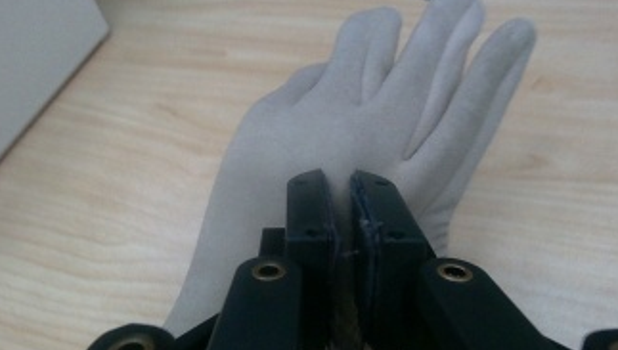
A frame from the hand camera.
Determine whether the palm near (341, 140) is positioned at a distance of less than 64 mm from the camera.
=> No.
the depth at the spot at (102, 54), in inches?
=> Close to 12.0 in.
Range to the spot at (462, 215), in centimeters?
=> 19.9 cm or so.
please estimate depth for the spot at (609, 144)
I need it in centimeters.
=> Around 21.8 cm.
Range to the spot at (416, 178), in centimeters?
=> About 10.6 cm.
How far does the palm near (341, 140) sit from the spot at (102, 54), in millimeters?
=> Approximately 273 mm.
